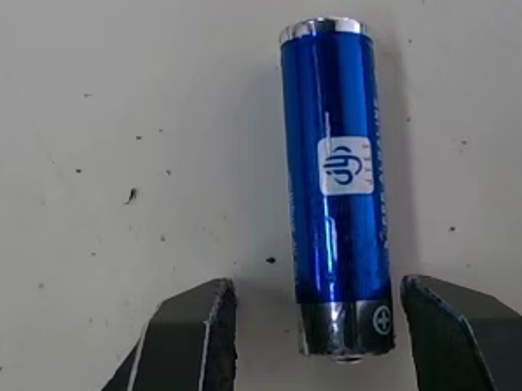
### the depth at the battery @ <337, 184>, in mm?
Close to 96 mm.

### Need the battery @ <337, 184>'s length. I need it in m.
I make the battery @ <337, 184> about 0.049 m.

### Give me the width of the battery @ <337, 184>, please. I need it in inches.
Probably around 0.5 in.

